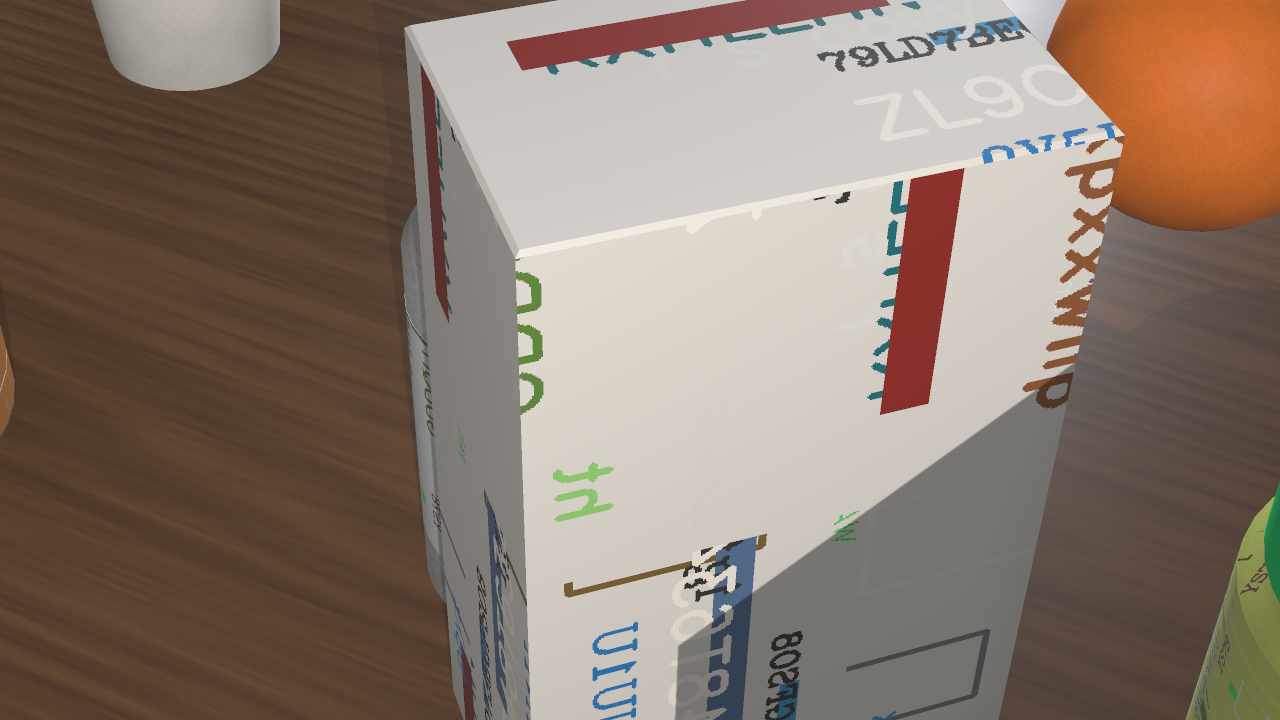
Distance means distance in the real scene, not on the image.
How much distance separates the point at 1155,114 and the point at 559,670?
24.8 centimetres

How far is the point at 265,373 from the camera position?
490mm

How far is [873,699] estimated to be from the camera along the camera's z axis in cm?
36.1

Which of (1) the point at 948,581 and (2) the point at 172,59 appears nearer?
(1) the point at 948,581

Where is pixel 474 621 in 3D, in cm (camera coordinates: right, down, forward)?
(-3.1, 4.9, 36.7)

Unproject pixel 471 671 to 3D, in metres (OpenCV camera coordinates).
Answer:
(-0.033, 0.061, 0.384)

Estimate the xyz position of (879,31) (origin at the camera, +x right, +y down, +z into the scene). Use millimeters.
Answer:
(37, -51, 308)

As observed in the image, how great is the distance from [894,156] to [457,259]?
0.230 ft

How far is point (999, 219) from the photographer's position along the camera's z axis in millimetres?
292

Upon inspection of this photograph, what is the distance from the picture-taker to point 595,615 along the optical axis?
31.9cm

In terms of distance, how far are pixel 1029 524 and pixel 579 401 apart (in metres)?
0.10

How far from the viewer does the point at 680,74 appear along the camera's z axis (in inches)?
11.73

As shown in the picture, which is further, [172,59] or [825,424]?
[172,59]

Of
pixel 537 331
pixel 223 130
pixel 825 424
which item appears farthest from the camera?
pixel 223 130

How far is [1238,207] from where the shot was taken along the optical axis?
0.51 metres

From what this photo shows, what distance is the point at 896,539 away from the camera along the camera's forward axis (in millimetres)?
333

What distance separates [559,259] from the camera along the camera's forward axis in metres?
0.27

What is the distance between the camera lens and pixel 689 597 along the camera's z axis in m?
0.32

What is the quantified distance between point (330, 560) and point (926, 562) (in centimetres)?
15.8

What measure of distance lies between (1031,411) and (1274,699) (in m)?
0.06

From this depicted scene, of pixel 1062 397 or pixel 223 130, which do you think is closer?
pixel 1062 397

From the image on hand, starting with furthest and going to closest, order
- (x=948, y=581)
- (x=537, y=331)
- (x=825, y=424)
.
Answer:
(x=948, y=581)
(x=825, y=424)
(x=537, y=331)

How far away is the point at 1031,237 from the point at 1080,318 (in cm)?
2.2
